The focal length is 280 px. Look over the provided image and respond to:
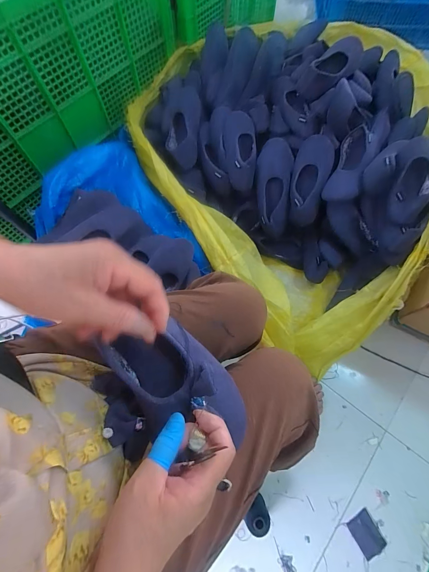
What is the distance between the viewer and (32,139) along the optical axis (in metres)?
0.793

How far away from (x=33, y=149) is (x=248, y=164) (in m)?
0.632

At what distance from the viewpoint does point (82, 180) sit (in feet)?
2.466

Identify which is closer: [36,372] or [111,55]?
[36,372]

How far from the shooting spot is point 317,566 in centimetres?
63.5

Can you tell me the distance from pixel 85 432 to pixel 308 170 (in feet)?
2.746

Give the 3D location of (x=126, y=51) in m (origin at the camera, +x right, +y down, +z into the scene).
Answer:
(-0.271, -0.725, 0.852)

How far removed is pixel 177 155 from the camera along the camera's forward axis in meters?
0.863

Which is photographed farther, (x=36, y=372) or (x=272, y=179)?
(x=272, y=179)

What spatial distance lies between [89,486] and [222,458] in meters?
0.129

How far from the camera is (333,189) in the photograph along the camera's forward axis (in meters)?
0.781

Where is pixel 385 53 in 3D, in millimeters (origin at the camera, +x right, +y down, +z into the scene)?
(647, -880, 1045)

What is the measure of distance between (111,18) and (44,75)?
25.1cm

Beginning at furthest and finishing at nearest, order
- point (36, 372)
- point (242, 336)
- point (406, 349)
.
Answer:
point (406, 349) > point (242, 336) > point (36, 372)

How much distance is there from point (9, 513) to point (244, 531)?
2.328 ft

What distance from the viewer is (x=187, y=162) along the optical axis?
0.869 meters

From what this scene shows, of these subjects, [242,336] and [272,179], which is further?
[272,179]

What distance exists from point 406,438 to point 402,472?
0.272 feet

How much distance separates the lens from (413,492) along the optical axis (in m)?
0.686

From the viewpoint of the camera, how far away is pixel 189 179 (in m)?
0.872

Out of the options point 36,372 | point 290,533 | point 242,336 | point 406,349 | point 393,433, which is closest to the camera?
point 36,372

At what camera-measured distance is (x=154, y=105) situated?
1043 mm

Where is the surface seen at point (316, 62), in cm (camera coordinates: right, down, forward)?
(31.8, -69.5, 85.9)
